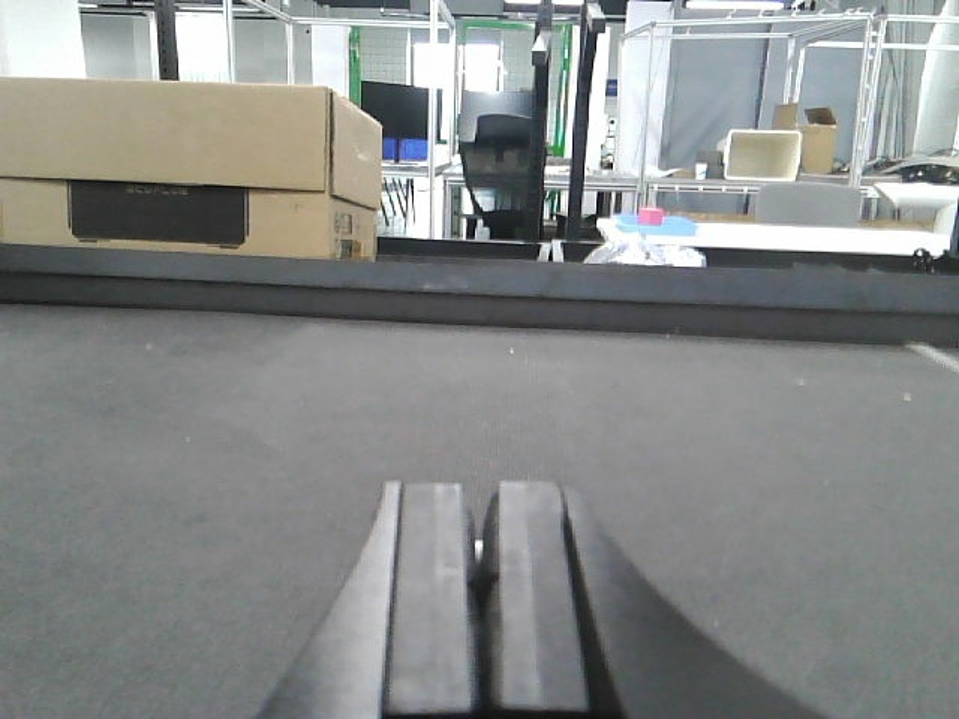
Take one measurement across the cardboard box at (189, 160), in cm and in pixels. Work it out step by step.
True size ≈ 21.0 cm
Edges: (187, 250), (191, 83)
Apparent size = √((191 − 187)² + (250 − 83)²) = 167 px
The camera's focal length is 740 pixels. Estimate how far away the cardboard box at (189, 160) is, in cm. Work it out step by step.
Distance = focal length × true size / apparent size = 740 × 21.0 / 167 = 93.1 cm
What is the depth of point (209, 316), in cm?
93.4
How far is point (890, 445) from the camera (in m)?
0.594
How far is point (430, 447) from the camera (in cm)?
56.8
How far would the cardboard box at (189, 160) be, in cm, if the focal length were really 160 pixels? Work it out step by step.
Distance = focal length × true size / apparent size = 160 × 21.0 / 167 = 20.1 cm
